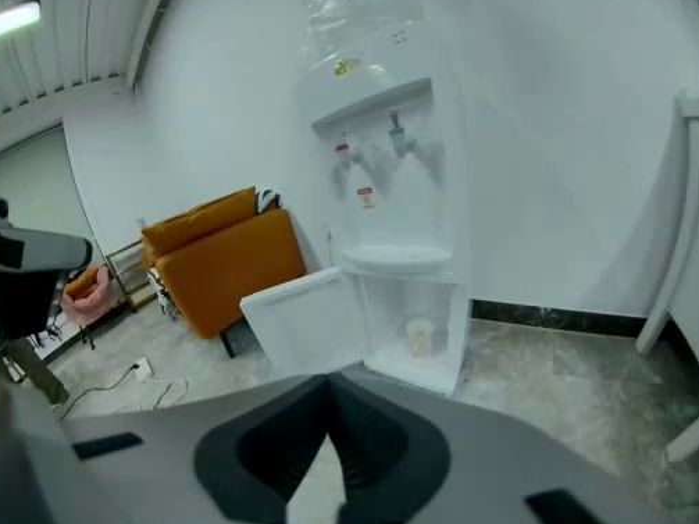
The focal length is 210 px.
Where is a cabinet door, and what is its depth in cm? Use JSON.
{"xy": [303, 321], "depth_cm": 58.9}
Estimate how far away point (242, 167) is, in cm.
115.3
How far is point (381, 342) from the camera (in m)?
0.667
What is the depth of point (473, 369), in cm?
55.6
